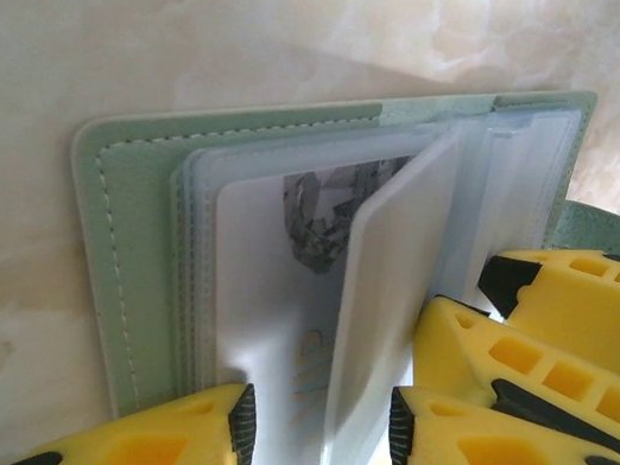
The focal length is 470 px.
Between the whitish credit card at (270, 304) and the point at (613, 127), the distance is 181 millimeters.
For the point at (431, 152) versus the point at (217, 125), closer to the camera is the point at (217, 125).
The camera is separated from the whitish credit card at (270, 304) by 89 millimeters.
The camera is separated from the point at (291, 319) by 94 millimeters.
